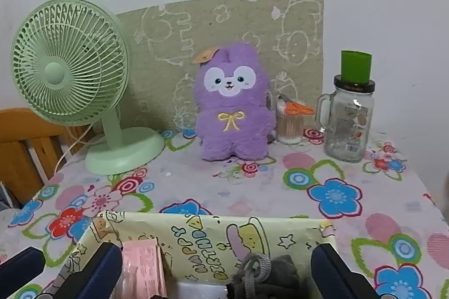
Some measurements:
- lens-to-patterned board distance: 45.2 centimeters
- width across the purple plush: 12.5 centimeters
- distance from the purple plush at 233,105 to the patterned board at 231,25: 18.3 centimeters
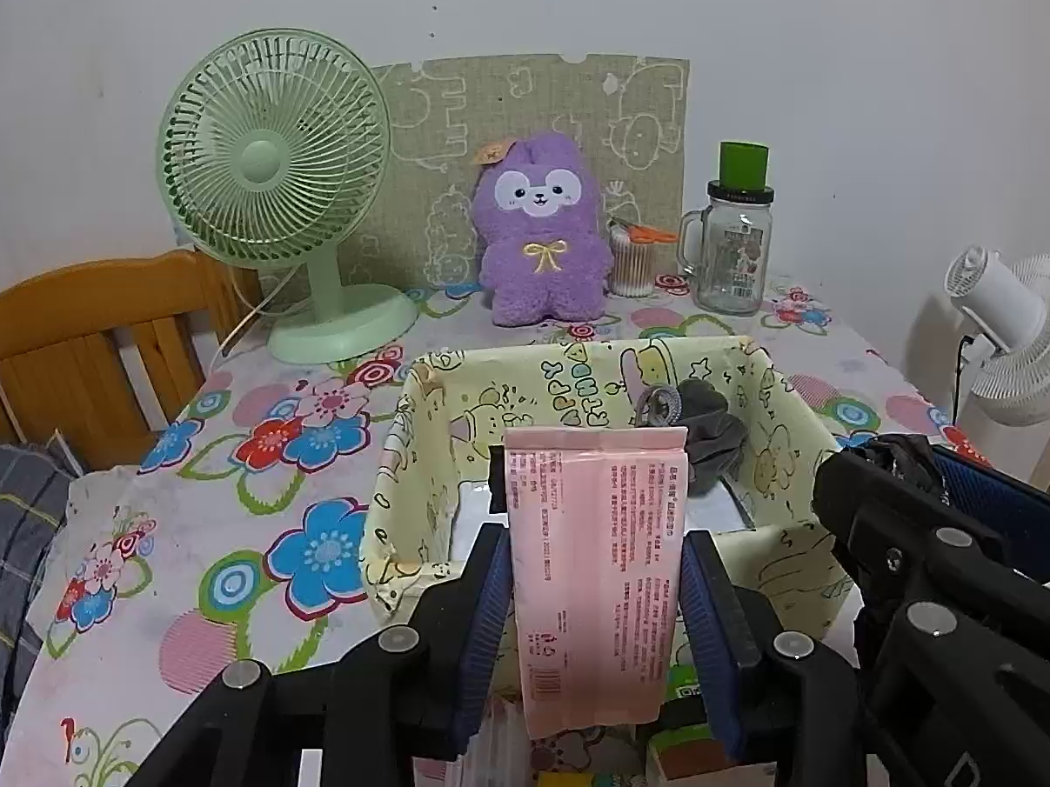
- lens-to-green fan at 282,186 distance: 35.8 centimeters
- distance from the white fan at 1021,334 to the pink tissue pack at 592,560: 81.0 centimeters
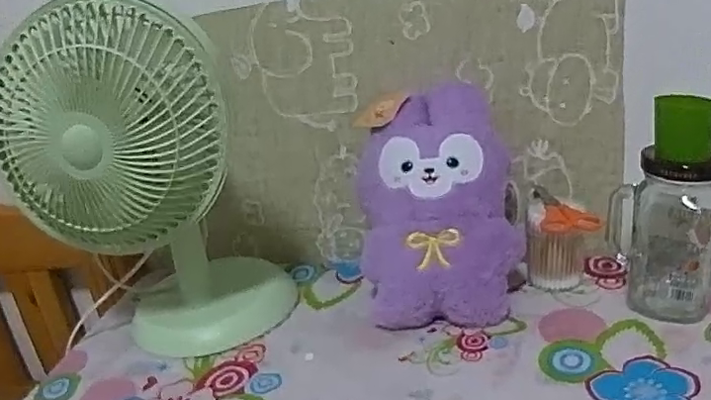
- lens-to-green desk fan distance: 38.6 centimeters
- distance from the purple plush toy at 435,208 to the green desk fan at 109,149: 26.6 centimeters
